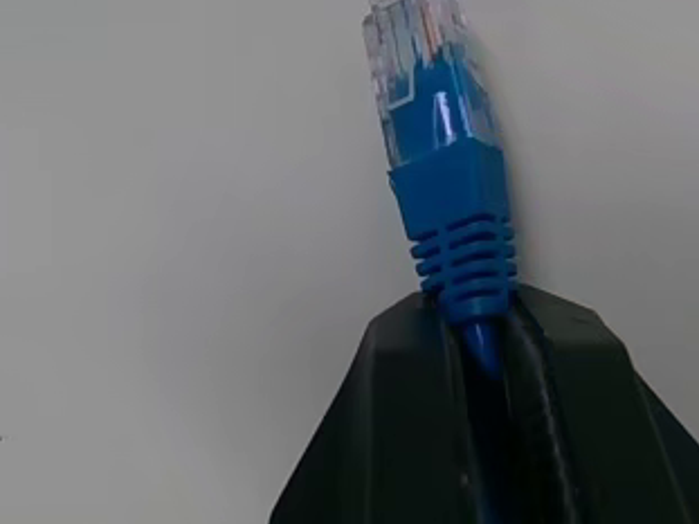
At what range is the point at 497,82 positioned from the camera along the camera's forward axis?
0.114 m

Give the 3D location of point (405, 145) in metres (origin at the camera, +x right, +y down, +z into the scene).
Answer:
(0.006, -0.013, 0.098)

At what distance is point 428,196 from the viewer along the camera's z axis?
95mm

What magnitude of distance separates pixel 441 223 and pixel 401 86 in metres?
0.018

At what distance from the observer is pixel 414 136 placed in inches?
3.85

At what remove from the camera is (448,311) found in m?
0.091

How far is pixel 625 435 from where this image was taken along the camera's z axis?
6.8 cm

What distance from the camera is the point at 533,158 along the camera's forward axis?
111mm

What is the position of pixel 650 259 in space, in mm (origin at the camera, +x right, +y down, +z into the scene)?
(37, 0, 106)

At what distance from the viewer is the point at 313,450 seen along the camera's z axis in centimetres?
7.0

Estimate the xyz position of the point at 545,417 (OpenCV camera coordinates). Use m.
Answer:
(0.016, 0.012, 0.070)

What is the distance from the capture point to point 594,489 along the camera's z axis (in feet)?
0.208

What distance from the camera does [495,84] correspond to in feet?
0.373
